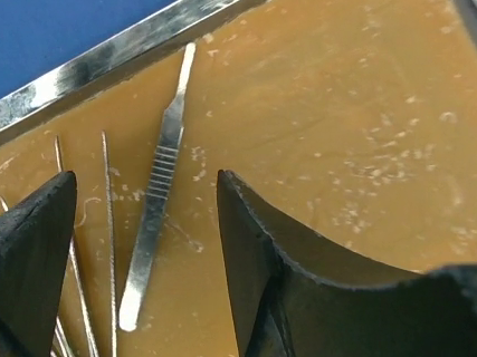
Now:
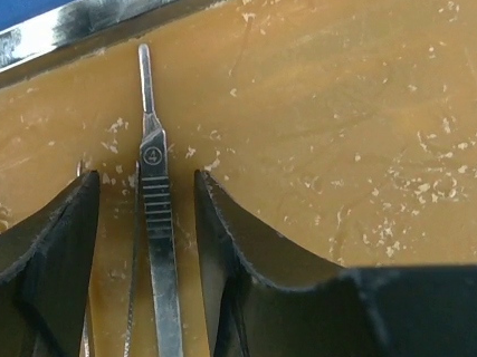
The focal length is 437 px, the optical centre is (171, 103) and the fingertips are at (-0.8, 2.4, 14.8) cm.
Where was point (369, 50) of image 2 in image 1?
[313, 67]
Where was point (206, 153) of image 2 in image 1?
[193, 166]
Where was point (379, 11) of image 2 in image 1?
[316, 35]
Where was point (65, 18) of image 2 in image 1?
[69, 71]
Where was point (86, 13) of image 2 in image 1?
[85, 66]
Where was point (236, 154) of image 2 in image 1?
[218, 164]
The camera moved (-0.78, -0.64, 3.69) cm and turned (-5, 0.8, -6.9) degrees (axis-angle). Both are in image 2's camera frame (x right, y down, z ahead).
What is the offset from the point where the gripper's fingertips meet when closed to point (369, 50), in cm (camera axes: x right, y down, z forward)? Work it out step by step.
Same point in image 1: (313, 67)
Lens distortion: small
Corrected for the turn = (313, 67) rotated by (5, -0.8, 6.9) degrees = (313, 46)
Parallax in x = 313 - 369 = -56 px
Pixels from centre = 313 - 171 = 142 px
Depth = (focal length * move right - pixels from centre * move ahead) / parallax = (437 * (-0.78) - 142 * 3.69) / (-56) = (-340.86 - 523.98) / (-56) = -864.84 / (-56) = 15.4 cm
Right of the camera = (x - centre x) * depth / focal length = (369 - 171) * 15.4 / 437 = 7.0 cm
Down from the camera = (y - centre y) * depth / focal length = (50 - 103) * 15.4 / 437 = -1.9 cm
From the fingertips = (right, down, depth) - fingertips = (7.0, -1.9, 15.4) - (-0.8, 2.4, 14.8) = (7.8, -4.3, 0.6) cm
Between the fingers? no
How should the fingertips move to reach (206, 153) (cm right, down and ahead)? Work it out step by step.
Same point in image 1: (193, 166)
Lens distortion: small
Corrected for the turn = (193, 166) rotated by (5, -0.8, 6.9) degrees = (181, 129)
Parallax in x = 181 - 206 = -25 px
Pixels from centre = 181 - 171 = 10 px
Depth = (focal length * move right - pixels from centre * move ahead) / parallax = (437 * (-0.78) - 10 * 3.69) / (-25) = (-340.86 - 36.9) / (-25) = -377.76 / (-25) = 15.1 cm
Right of the camera = (x - centre x) * depth / focal length = (206 - 171) * 15.1 / 437 = 1.2 cm
Down from the camera = (y - centre y) * depth / focal length = (153 - 103) * 15.1 / 437 = 1.7 cm
From the fingertips = (right, down, depth) - fingertips = (1.2, 1.7, 15.1) - (-0.8, 2.4, 14.8) = (2.0, -0.7, 0.3) cm
Between the fingers? maybe
